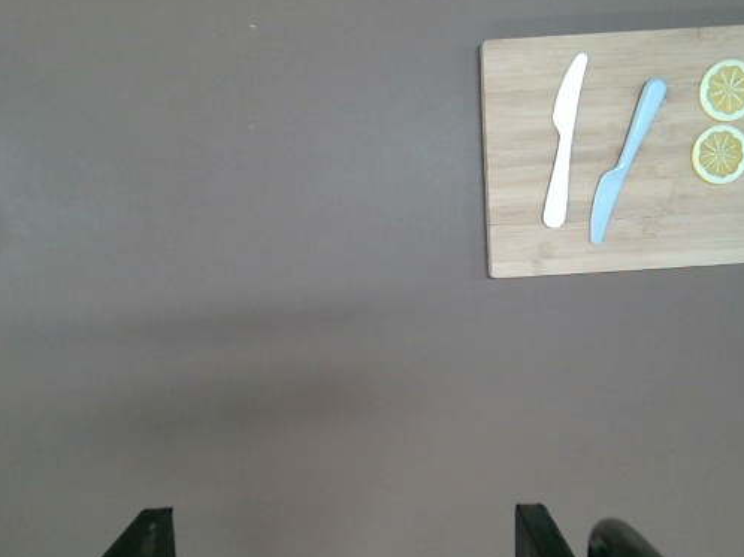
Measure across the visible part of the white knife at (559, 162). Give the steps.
True size ≈ 16.9 cm
Edge pixels: (550, 227), (574, 59)
Apparent size = √((574 - 550)² + (227 - 59)²) = 170 px
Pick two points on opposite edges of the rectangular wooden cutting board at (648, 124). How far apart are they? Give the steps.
True size ≈ 23.8 cm
Edge pixels: (643, 32), (657, 268)
Apparent size = √((657 - 643)² + (268 - 32)²) = 236 px
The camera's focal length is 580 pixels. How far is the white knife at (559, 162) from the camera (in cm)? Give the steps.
Depth = focal length · true size / apparent size = 580 · 16.9 / 170 = 57.7 cm
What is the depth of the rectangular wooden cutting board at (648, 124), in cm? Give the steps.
Depth = focal length · true size / apparent size = 580 · 23.8 / 236 = 58.5 cm
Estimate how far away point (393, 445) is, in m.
0.643
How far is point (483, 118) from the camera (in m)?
0.591
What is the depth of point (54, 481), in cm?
64.4
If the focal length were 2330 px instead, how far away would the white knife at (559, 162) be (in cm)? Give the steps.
Depth = focal length · true size / apparent size = 2330 · 16.9 / 170 = 231.6 cm
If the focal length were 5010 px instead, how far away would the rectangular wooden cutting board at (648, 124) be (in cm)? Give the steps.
Depth = focal length · true size / apparent size = 5010 · 23.8 / 236 = 505.2 cm
